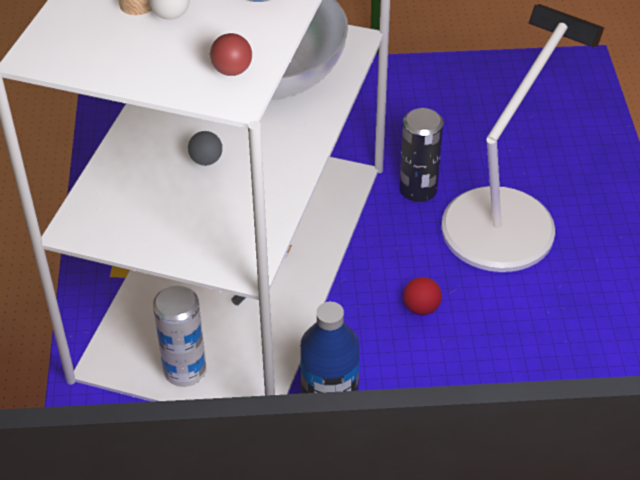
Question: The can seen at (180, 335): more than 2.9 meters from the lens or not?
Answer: no

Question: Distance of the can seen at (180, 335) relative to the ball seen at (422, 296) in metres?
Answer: 0.32 meters

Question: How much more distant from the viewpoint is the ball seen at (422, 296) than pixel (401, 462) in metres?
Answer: 0.44 meters

